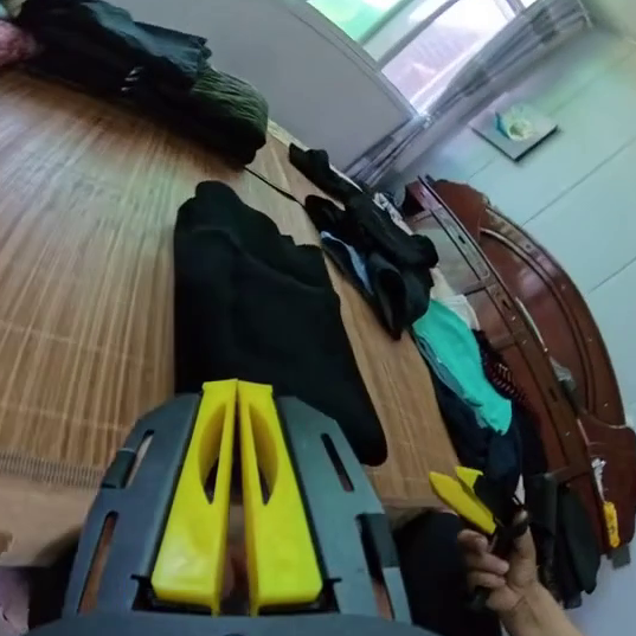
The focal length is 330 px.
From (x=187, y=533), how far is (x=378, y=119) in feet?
9.114

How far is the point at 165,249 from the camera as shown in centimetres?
38.2

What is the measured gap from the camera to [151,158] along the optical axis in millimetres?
504

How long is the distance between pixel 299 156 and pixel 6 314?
1241 millimetres

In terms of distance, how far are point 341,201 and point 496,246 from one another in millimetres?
1108

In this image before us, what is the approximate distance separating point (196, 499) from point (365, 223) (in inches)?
37.73

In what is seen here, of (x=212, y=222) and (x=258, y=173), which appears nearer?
(x=212, y=222)

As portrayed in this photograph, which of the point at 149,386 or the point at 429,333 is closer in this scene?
the point at 149,386

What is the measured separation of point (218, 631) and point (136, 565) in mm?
24

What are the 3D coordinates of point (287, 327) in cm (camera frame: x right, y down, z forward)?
(-3.3, 1.0, 36.0)

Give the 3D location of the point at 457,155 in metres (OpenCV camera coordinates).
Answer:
(1.095, -1.240, 2.376)

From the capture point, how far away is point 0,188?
9.64 inches

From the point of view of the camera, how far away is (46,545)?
0.505ft

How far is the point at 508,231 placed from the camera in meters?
1.902

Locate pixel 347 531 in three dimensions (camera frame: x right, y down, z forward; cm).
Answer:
(0.9, 4.8, 6.7)

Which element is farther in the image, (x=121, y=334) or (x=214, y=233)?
(x=214, y=233)

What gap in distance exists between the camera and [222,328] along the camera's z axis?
281mm

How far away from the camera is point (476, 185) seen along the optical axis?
2199mm

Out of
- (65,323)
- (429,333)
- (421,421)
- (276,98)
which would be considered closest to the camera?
(65,323)

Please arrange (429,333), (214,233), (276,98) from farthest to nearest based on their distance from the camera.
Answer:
(276,98) > (429,333) > (214,233)

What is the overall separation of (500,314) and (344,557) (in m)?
1.782

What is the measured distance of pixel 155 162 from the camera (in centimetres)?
50.5

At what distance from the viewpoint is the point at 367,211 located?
1.031 metres
